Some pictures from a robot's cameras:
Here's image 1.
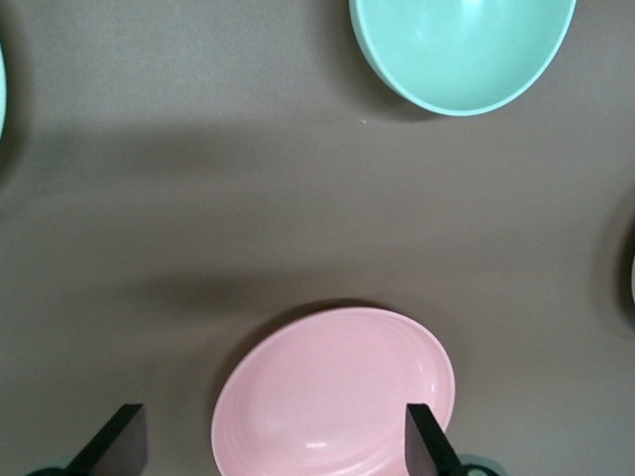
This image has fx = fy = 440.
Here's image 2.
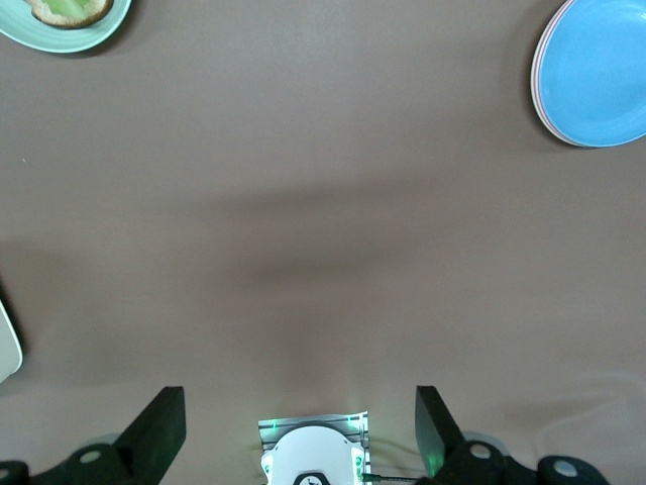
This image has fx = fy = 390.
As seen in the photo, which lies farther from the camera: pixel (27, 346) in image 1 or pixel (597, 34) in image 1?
Pixel (597, 34) in image 1
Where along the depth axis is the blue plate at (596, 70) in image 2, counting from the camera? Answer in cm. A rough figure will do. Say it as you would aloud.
Forty-nine centimetres
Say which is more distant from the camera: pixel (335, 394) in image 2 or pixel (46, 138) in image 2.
Pixel (335, 394) in image 2
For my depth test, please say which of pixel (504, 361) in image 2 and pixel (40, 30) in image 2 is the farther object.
Pixel (504, 361) in image 2
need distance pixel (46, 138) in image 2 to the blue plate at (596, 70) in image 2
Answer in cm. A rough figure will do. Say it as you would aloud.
Seventy-one centimetres
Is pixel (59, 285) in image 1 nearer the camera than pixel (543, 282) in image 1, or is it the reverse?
Pixel (59, 285) in image 1
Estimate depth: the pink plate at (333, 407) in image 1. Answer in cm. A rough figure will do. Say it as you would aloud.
Thirty-six centimetres
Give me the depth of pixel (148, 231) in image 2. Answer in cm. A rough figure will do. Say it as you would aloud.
Fifty-five centimetres
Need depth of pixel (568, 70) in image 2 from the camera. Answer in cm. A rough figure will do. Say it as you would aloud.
Forty-nine centimetres
